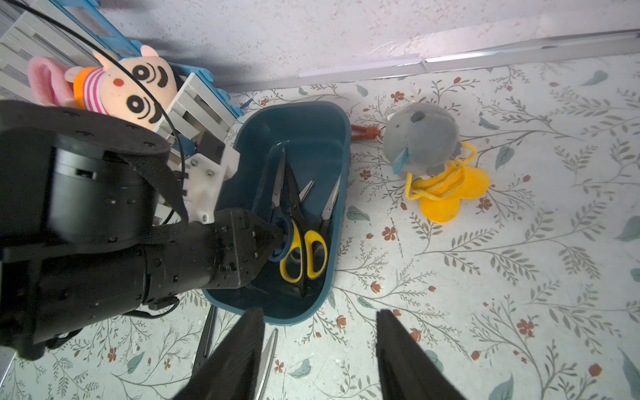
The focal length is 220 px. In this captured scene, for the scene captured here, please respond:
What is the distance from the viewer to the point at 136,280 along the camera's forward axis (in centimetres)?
15.8

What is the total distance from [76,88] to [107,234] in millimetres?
380

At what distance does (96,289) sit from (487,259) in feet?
1.085

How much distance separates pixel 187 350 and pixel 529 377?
38.2 centimetres

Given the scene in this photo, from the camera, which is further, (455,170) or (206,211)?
(455,170)

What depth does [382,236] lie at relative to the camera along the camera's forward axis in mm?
275

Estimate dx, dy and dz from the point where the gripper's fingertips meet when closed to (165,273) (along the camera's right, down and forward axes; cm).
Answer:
(-11.9, 0.6, 7.9)

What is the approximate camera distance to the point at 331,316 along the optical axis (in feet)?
0.862

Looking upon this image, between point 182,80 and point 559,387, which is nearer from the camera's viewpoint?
point 559,387

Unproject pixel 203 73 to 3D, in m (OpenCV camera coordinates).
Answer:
(-0.178, -0.179, 0.348)

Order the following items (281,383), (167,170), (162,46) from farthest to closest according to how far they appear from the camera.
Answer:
(162,46)
(281,383)
(167,170)

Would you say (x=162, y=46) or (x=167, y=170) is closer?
(x=167, y=170)

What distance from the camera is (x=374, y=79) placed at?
1.193 feet

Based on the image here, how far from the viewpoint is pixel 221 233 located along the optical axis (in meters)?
0.212

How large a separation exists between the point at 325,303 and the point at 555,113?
0.342 m

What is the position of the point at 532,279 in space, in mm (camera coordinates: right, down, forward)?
(210, 76, 217)

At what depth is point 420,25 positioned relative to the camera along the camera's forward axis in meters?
0.341

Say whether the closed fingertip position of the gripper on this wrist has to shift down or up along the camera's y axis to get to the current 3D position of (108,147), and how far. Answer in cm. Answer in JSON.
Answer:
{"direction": "up", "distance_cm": 7.5}

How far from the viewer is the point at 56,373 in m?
0.360

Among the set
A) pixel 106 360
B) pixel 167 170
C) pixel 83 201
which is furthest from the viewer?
pixel 106 360

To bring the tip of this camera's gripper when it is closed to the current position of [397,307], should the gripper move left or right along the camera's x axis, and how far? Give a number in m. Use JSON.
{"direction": "right", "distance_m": 0.087}

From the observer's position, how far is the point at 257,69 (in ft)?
1.506

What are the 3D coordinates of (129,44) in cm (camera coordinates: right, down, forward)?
(-31.2, -23.5, 37.1)

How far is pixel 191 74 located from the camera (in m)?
0.347

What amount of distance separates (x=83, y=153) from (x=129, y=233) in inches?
1.98

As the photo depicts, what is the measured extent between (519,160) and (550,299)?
0.449ft

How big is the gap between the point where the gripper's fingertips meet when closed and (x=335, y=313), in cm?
18.6
